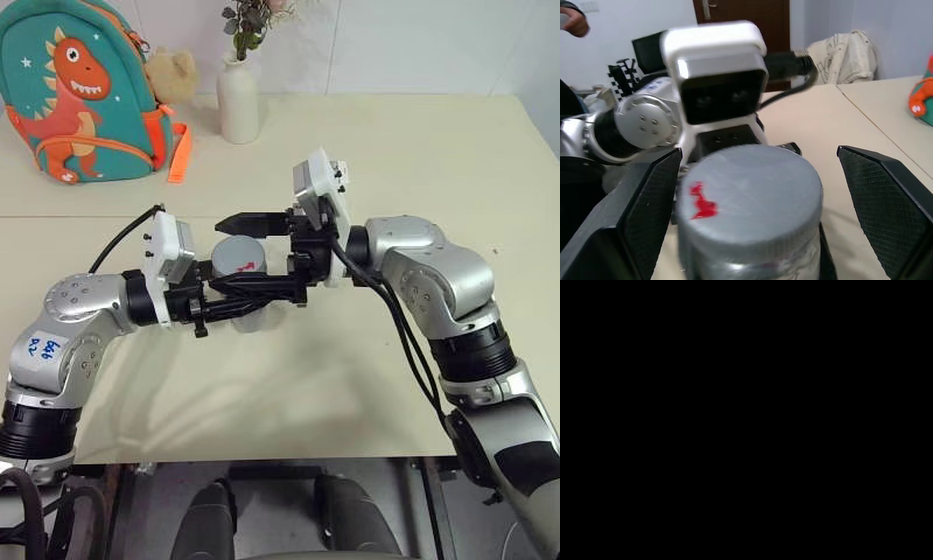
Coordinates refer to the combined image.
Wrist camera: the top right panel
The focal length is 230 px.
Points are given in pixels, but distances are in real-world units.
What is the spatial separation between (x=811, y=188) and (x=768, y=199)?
1.5 cm

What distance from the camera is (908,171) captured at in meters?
0.070

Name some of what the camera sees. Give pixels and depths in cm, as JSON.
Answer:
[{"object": "lid", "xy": [750, 192], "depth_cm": 7.0}]

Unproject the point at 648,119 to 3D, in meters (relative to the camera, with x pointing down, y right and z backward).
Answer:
(-0.017, -0.089, -0.215)

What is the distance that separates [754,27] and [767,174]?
0.072m

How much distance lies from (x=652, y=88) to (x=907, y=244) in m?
0.218

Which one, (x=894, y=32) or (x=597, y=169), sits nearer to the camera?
(x=597, y=169)

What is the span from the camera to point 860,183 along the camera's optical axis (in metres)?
0.084

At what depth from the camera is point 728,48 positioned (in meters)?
0.103

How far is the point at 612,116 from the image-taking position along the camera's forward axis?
228mm

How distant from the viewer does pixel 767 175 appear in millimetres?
76

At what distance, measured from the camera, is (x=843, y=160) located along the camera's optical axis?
0.097 meters

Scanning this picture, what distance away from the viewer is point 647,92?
0.215m

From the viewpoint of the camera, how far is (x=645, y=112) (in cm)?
21.3

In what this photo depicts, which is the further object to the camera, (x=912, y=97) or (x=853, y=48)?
(x=853, y=48)

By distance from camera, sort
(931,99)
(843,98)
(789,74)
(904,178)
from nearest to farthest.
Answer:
(904,178) → (789,74) → (931,99) → (843,98)

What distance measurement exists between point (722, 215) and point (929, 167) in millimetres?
386

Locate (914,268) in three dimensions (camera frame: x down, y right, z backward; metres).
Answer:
(0.035, 0.046, -0.060)
